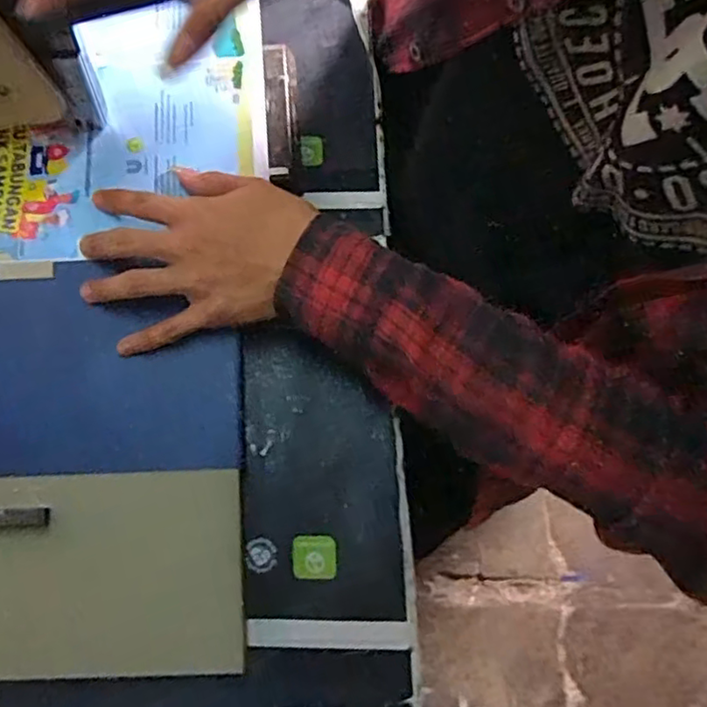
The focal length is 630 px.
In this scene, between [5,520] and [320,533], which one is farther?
[320,533]

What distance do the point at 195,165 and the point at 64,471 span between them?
8.63 inches

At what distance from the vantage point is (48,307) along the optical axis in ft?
1.262

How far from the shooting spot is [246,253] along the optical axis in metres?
0.360

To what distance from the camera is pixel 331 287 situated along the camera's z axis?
0.348 metres

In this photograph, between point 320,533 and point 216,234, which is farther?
point 320,533

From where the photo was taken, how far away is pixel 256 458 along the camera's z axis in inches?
15.97

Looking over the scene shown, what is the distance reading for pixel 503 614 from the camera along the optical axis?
119.2 centimetres

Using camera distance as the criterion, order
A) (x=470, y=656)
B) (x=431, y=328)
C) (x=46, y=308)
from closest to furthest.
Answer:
(x=431, y=328) → (x=46, y=308) → (x=470, y=656)

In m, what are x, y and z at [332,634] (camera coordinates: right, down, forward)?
(-0.018, 0.162, 0.390)

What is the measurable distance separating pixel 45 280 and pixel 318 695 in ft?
0.994

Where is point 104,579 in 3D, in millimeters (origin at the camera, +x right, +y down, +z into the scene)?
(-147, 129, 358)

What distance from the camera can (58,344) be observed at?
0.382m

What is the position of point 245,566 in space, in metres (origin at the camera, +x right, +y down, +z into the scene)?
(-0.070, 0.126, 0.388)

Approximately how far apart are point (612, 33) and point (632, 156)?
6.5 cm

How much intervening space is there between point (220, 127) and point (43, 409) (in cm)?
22.8

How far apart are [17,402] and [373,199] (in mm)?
279

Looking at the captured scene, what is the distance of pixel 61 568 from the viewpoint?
352 mm

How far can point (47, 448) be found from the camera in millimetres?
367

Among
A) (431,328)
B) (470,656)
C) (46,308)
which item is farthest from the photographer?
(470,656)

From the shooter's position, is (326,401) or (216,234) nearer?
(216,234)

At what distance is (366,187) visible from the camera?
1.493 feet

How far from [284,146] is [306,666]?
332 mm
